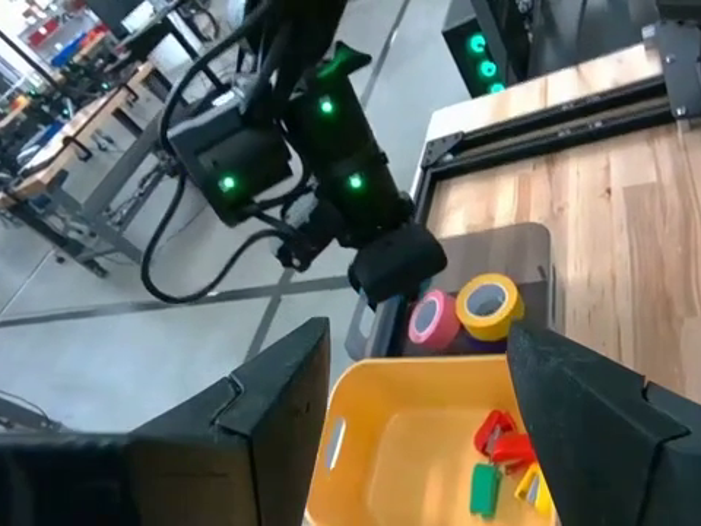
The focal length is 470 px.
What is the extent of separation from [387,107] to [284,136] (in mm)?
2807

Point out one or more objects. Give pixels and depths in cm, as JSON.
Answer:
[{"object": "yellow roll", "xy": [488, 304], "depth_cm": 44.9}]

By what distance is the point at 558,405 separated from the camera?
0.08 meters

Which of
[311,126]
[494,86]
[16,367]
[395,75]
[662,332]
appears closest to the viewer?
[311,126]

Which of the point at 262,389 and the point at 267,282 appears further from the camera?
the point at 267,282

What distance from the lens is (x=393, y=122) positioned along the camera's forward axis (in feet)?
9.25

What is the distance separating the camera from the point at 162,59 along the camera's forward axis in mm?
4055

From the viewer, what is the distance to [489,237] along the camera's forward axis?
1.717 feet

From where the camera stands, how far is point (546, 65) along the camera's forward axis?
2.07m

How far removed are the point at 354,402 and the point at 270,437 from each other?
0.40 metres

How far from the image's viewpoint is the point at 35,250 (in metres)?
4.97

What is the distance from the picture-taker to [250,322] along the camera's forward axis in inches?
89.12

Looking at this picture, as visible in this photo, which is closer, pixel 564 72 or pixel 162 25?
pixel 564 72

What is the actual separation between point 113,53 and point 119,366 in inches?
95.46

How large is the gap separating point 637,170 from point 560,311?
0.649ft

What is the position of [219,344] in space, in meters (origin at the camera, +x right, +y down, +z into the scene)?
(-0.617, 0.385, 2.284)

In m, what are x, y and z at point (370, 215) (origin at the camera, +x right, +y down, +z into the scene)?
(0.016, -0.037, 0.366)

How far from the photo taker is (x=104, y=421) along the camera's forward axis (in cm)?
240.0
